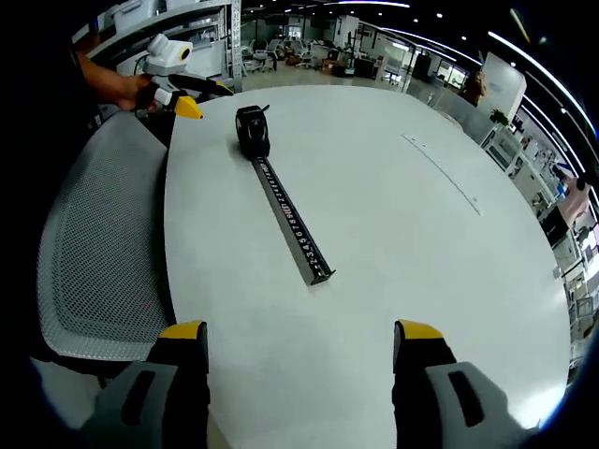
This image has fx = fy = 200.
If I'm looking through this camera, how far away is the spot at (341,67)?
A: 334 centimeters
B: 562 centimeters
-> A: 334 centimeters
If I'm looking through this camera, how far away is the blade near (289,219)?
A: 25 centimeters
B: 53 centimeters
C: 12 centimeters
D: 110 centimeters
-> A: 25 centimeters
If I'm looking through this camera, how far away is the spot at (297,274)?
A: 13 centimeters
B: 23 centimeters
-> B: 23 centimeters
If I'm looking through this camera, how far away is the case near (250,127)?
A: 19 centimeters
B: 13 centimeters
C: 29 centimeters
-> C: 29 centimeters
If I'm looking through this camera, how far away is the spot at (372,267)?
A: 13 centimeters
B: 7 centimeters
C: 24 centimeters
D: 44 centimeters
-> C: 24 centimeters
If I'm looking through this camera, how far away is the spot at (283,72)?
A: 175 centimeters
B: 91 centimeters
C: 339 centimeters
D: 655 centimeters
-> C: 339 centimeters
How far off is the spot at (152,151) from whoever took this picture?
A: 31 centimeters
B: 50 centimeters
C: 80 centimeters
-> A: 31 centimeters
